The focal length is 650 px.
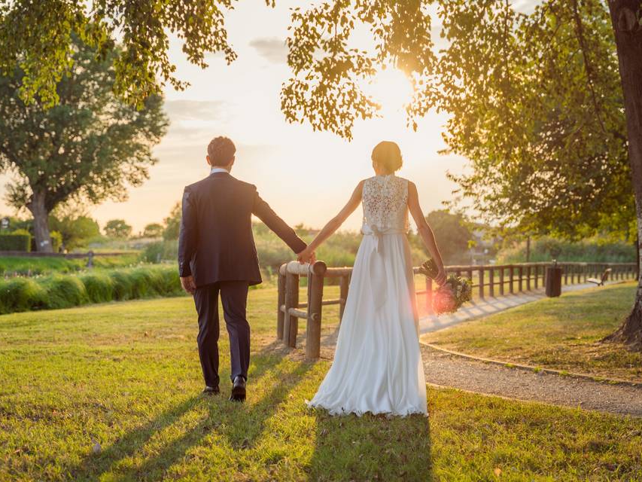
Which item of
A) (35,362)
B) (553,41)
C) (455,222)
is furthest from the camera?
(455,222)

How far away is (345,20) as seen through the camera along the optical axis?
10.1 meters

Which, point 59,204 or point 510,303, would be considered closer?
point 510,303

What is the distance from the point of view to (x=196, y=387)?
6.17 meters

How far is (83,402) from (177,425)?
1227mm

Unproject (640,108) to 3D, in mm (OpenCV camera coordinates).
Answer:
(4287, -1781, 8710)

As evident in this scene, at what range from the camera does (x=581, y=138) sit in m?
13.7

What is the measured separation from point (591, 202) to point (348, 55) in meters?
11.0

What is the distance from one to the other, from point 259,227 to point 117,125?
425 inches

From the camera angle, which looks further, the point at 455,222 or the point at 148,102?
the point at 455,222

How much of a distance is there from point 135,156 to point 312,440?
39.7 metres

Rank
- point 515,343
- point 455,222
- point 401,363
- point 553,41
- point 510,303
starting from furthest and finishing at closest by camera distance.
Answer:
point 455,222 → point 510,303 → point 553,41 → point 515,343 → point 401,363

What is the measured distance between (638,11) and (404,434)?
20.9 ft

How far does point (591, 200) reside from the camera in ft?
59.3

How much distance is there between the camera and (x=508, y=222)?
65.9 ft

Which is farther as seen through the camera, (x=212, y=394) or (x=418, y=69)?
(x=418, y=69)

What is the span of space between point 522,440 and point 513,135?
7.91 metres

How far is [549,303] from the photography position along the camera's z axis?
700 inches

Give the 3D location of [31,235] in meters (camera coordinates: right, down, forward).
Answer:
(-19.59, -0.38, 43.83)

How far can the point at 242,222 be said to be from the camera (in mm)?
5672

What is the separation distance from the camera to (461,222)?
21.7 metres

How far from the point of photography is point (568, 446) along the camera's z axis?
452 cm

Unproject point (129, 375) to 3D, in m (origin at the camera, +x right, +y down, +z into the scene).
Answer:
(-2.01, 1.41, 6.77)
